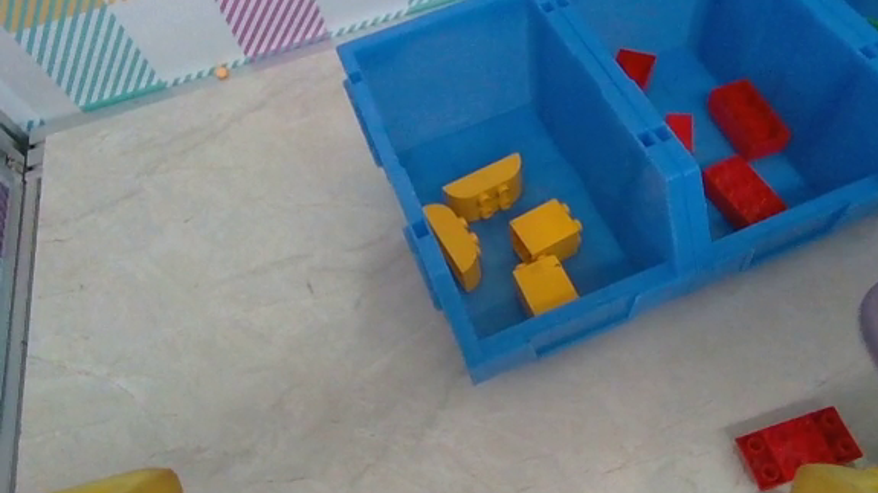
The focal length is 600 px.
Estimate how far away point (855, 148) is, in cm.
39.4
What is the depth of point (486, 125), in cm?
51.0
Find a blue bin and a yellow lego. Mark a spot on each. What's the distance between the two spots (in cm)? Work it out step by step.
Blue bin: pixel (483, 80), depth: about 47.7 cm
Yellow lego: pixel (486, 191), depth: about 44.1 cm
Offset in the image plane: about 9.4 cm
Depth offset = 47.7 - 44.1 = 3.6 cm
Total distance = sqrt(offset in the image plane^2 + depth offset^2) = sqrt(9.4^2 + 3.6^2) = 10.1 cm
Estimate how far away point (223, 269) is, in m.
0.473
